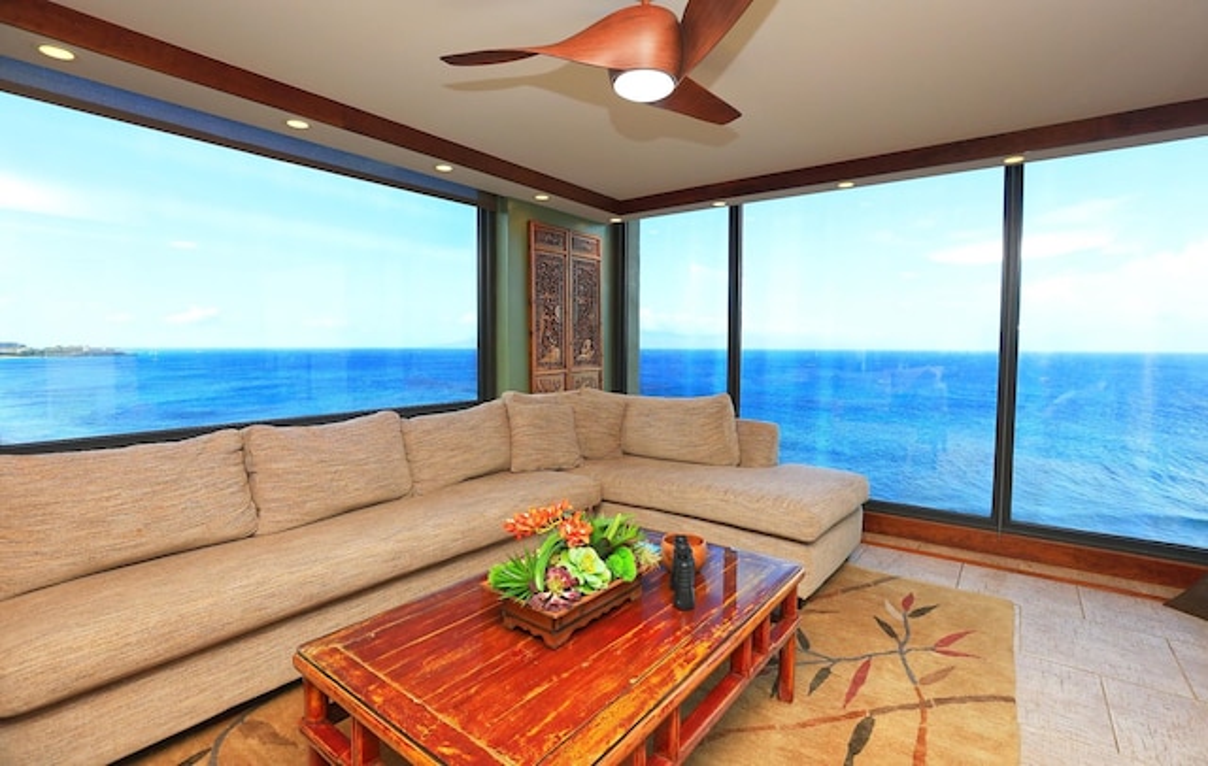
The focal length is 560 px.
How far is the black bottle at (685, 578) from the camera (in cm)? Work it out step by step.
Edges: (683, 535), (683, 611)
Real size ≈ 24.1 cm
Apparent size = 611 − 535 = 76 px
Distance = focal length × real size / apparent size = 560 × 24.1 / 76 = 177.6 cm
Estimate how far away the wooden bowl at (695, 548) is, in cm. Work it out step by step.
Edges: (661, 552), (708, 552)
Real size ≈ 17.5 cm
Apparent size = 708 − 661 = 47 px
Distance = focal length × real size / apparent size = 560 × 17.5 / 47 = 208.5 cm
